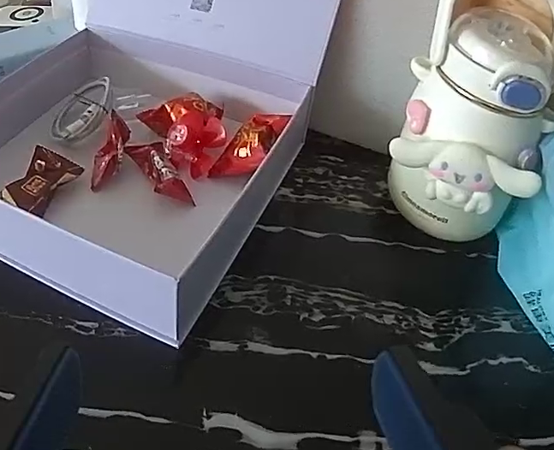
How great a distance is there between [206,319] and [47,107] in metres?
0.26

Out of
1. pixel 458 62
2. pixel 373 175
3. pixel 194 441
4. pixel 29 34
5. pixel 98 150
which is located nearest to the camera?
pixel 194 441

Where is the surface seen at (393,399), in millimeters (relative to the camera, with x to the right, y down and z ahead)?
(25, 37, 106)

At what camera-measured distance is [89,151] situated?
0.40m

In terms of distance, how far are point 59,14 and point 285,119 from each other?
0.32 m

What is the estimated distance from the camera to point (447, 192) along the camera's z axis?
1.078ft

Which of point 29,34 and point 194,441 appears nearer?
point 194,441

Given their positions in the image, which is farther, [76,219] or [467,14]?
[76,219]

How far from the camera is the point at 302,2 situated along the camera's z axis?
0.40 m

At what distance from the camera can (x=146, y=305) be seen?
28.2cm

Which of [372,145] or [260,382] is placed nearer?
[260,382]

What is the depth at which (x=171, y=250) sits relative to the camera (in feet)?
1.12

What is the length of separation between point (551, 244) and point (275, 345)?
0.621ft

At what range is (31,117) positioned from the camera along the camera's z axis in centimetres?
41.3

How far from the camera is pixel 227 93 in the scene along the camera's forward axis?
44.1 centimetres

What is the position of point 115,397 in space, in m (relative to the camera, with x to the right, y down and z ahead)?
(-0.086, 0.095, 0.266)

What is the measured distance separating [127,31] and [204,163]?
156 millimetres

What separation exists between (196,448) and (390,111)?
30.7 centimetres

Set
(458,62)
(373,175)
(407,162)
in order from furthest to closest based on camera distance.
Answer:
(373,175), (407,162), (458,62)

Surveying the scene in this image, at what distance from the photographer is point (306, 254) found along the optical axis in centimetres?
36.1

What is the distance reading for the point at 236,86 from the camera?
0.43 m

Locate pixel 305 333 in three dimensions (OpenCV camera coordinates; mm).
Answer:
(18, 66, 316)

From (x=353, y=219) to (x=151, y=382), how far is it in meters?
0.19
